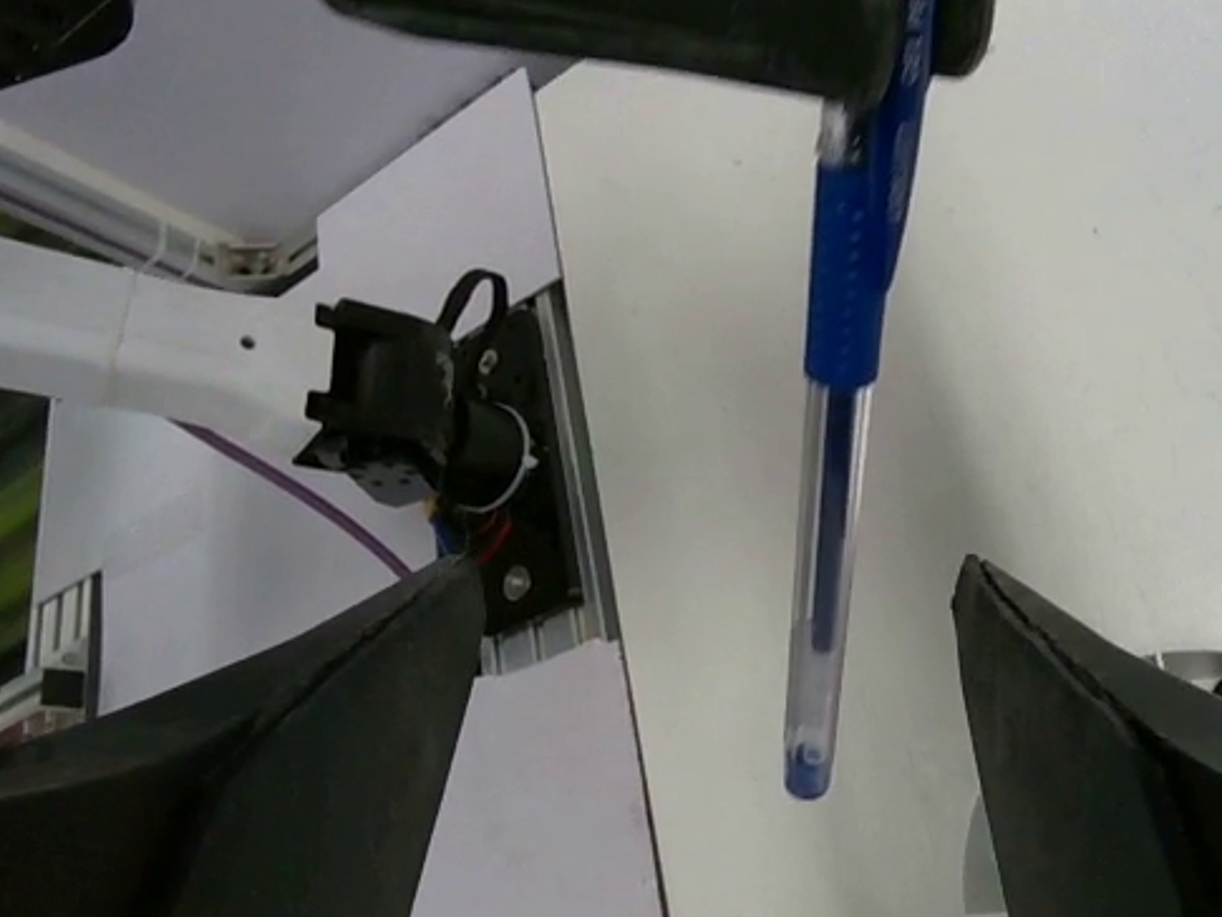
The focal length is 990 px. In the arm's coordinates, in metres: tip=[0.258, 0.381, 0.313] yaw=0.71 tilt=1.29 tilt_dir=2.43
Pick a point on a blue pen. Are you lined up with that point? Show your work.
Blue pen: at (867, 144)
Going straight down, the gripper lands at: (1102, 749)
Error right in the image ≈ 0.043 m (measured parallel to the ground, though from here the point appears left of the landing spot)
Error up in the image ≈ 0.037 m
Image right, in the arm's axes = (cos(yaw), sin(yaw)) = (cos(0.71), sin(0.71)) = (0.758, 0.652)
Image up, in the arm's axes = (-sin(yaw), cos(yaw)) = (-0.652, 0.758)
Move = error right × image right + error up × image up = 0.043 × (0.758, 0.652) + 0.037 × (-0.652, 0.758) = (0.008, 0.056) m
Goal = tip + move = (0.258, 0.381) + (0.008, 0.056) = (0.266, 0.437) m
Distance to move = √(0.008² + 0.056²) = 0.057 m
Lined up (within 0.02 m)? 0.057 ≥ 0.02, so no
